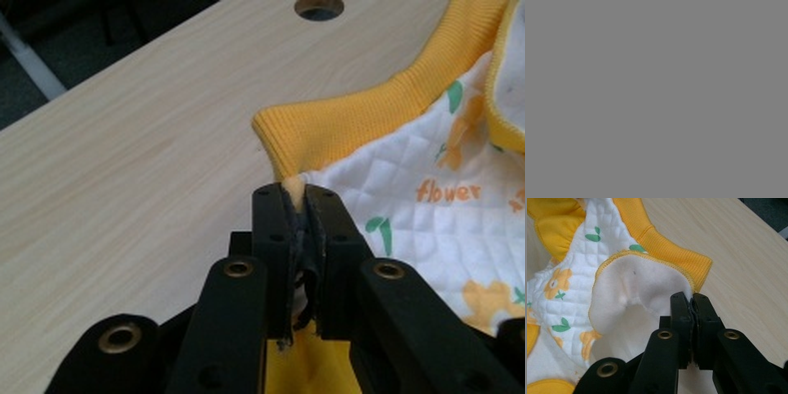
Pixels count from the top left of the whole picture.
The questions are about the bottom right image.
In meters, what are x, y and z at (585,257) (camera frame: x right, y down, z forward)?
(-0.058, -0.031, 0.148)

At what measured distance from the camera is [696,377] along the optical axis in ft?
0.669

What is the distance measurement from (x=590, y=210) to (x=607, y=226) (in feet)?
0.086

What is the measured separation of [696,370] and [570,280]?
6.47 inches

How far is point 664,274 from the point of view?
0.092m

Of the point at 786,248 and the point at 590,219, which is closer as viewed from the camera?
the point at 590,219

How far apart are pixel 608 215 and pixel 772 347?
24.4 centimetres

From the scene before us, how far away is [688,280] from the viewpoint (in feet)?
0.301

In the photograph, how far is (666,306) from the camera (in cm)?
10.0

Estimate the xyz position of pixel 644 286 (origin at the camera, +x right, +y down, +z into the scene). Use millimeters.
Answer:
(-7, -5, 96)

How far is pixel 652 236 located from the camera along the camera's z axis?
0.367ft

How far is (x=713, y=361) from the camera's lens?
7.4 cm

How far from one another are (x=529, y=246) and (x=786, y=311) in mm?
375

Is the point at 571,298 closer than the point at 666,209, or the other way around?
the point at 571,298

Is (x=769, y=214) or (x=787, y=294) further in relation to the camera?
(x=769, y=214)

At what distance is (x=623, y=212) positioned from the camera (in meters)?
0.123

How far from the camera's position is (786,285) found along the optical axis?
26.3 centimetres
